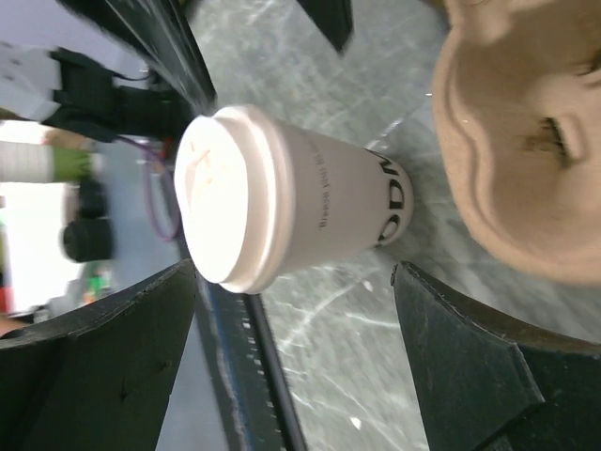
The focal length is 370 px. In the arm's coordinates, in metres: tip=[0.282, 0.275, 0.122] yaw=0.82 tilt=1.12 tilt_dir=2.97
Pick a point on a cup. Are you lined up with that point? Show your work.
Cup: at (278, 197)
Going straight down, the gripper lands at: (438, 251)
Offset right in the picture: about -0.004 m
Offset up in the picture: about 0.029 m
Picture right, in the arm's axes = (cos(yaw), sin(yaw)) = (cos(0.82), sin(0.82)) = (0.682, 0.731)
Picture up, in the arm's axes = (-sin(yaw), cos(yaw)) = (-0.731, 0.682)
Move = offset right * picture right + offset up * picture up = -0.004 * (0.682, 0.731) + 0.029 * (-0.731, 0.682) = (-0.024, 0.017) m
New position = tip + move = (0.282, 0.275) + (-0.024, 0.017) = (0.258, 0.292) m
Distance to move = sqrt((-0.024)^2 + 0.017^2) = 0.029 m
Lined up (within 0.02 m)? 0.029 >= 0.02, so no
